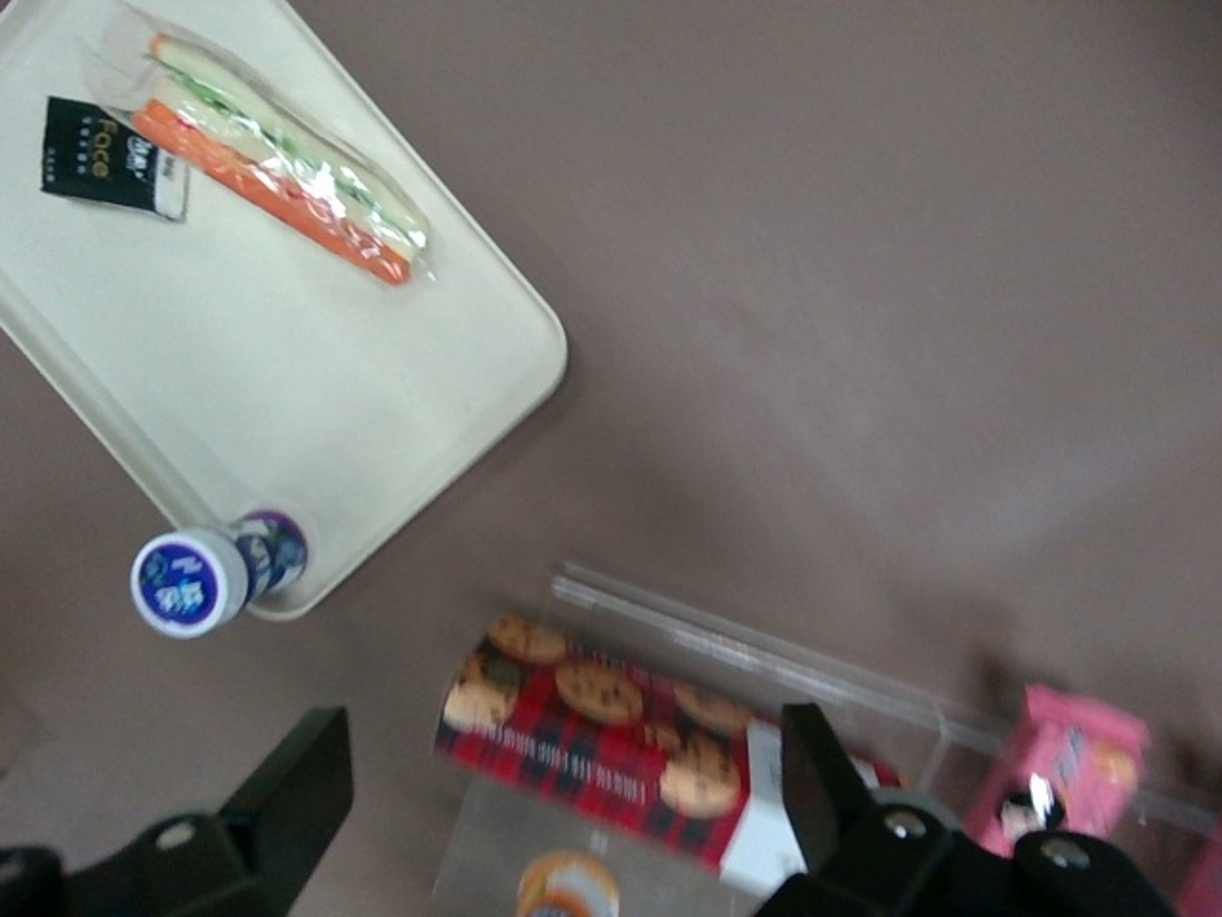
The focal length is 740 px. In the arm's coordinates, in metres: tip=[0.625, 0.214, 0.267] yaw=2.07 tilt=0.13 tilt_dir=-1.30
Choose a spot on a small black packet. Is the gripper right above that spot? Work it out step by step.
Small black packet: pixel (96, 161)
Going straight down, the gripper lands at: (664, 502)
Gap right in the picture ≈ -0.318 m
Gap up in the picture ≈ 0.203 m
Picture right, in the arm's axes = (cos(yaw), sin(yaw)) = (cos(2.07), sin(2.07)) = (-0.479, 0.878)
Picture up, in the arm's axes = (-sin(yaw), cos(yaw)) = (-0.878, -0.479)
Move = gap right × picture right + gap up × picture up = -0.318 × (-0.479, 0.878) + 0.203 × (-0.878, -0.479) = (-0.026, -0.376) m
Goal = tip + move = (0.625, 0.214) + (-0.026, -0.376) = (0.599, -0.162) m
Distance to move = √((-0.026)² + (-0.376)²) = 0.377 m
Lined up (within 0.02 m)? 0.377 ≥ 0.02, so no
